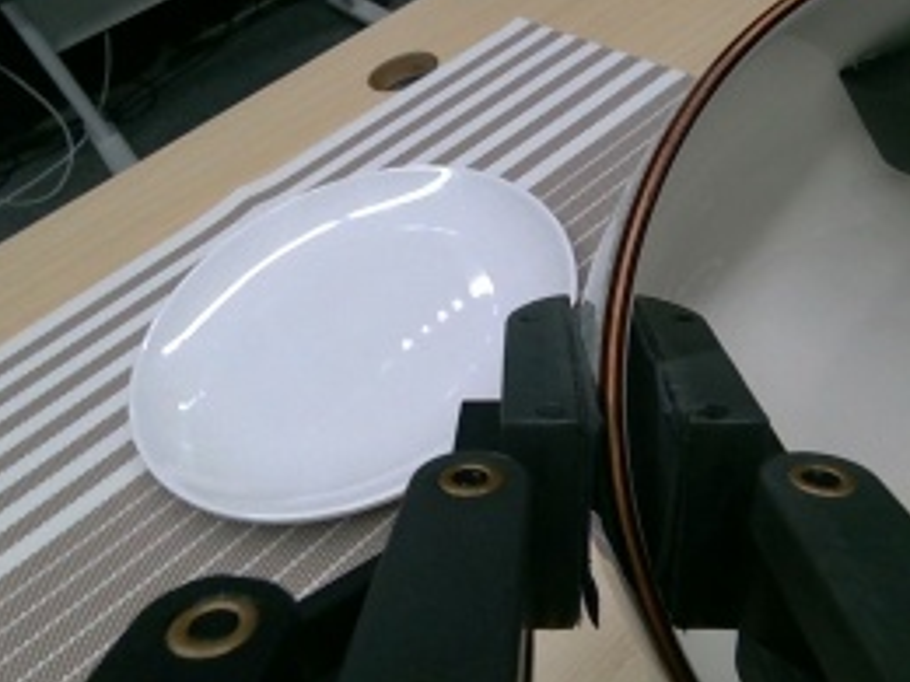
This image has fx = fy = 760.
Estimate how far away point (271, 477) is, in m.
0.293
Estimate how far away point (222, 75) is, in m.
2.072
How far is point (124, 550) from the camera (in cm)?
29.5
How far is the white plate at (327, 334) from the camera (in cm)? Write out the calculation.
True span ~ 20.0 cm
Edges: (183, 496), (500, 180)
Span in pixels = sqrt((500 - 183)**2 + (496 - 180)**2) = 448 px
Distance = focal length * true span / span in pixels = 760 * 20.0 / 448 = 33.9 cm
